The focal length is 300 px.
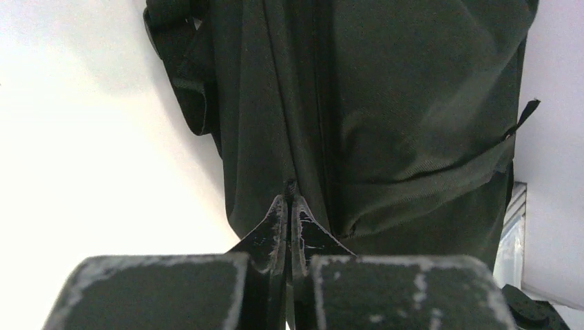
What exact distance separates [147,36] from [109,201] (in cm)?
11.1

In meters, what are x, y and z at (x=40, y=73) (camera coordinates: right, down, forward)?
(-0.142, -0.052, 0.164)

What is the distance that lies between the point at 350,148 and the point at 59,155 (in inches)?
7.14

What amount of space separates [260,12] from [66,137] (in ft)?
0.447

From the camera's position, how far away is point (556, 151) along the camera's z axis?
0.570 meters

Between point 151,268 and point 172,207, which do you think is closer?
point 151,268

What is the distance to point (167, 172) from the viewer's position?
211 millimetres

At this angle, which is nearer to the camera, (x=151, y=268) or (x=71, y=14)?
(x=151, y=268)

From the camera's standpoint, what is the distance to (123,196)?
0.197 metres

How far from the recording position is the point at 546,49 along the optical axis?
51.3 centimetres

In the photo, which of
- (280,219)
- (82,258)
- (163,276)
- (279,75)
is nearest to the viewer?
(163,276)

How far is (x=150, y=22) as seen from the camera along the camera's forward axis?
0.174 m

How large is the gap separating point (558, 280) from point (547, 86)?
45.8cm

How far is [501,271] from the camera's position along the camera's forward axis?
0.631 m

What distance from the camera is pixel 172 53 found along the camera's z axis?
18.0 centimetres

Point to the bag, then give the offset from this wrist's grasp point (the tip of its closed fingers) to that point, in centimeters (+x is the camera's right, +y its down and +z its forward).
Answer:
(386,103), offset (6.6, -6.2, 5.7)

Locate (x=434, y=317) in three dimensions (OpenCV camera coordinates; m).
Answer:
(0.014, 0.015, 0.030)

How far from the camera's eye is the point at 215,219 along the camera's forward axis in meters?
0.238
